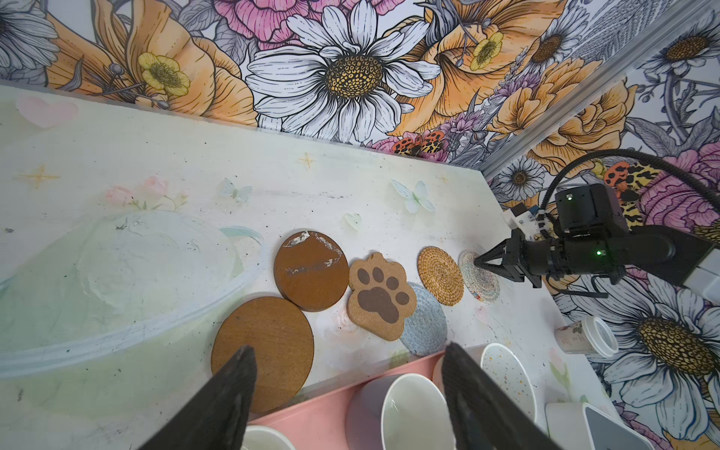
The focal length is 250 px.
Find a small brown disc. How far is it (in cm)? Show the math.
Location: (268, 325)
Opposite edges: (229, 315), (302, 386)
Span in pixels = √((302 - 229)² + (386 - 315)²) = 102 px
True span ≈ 10.9 cm
Distance = focal length × true span / span in pixels = 250 × 10.9 / 102 = 26.7 cm
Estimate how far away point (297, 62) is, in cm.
39.9
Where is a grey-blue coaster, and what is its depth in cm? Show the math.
Location: (423, 338)
Opposite edges: (421, 356), (430, 292)
Span in pixels = √((430 - 421)² + (356 - 292)²) = 65 px
True span ≈ 10.1 cm
Distance = focal length × true span / span in pixels = 250 × 10.1 / 65 = 38.8 cm
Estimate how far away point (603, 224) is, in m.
0.383
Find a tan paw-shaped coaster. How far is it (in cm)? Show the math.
Location: (383, 300)
Opposite edges: (349, 279), (413, 312)
Span in pixels = √((413 - 349)² + (312 - 279)²) = 72 px
True span ≈ 11.3 cm
Distance = focal length × true span / span in pixels = 250 × 11.3 / 72 = 39.2 cm
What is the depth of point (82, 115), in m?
0.327
